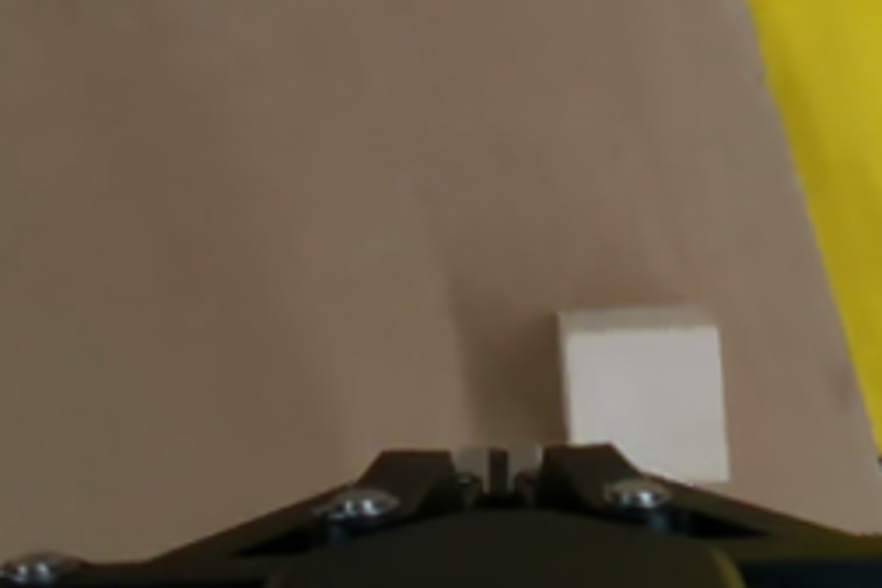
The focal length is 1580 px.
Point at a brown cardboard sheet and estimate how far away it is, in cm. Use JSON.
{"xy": [78, 264], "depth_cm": 33.6}
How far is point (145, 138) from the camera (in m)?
0.336
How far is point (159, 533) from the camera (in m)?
0.337
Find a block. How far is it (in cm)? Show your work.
Position in the image: (642, 390)
Edges: (565, 403), (722, 392)
Span in pixels = √((722 − 565)² + (403 − 392)²) = 157 px
Real span ≈ 3.1 cm
Distance from the camera = focal length × real span ÷ span in pixels = 1580 × 3.1 ÷ 157 = 31.2 cm
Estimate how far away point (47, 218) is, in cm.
33.6
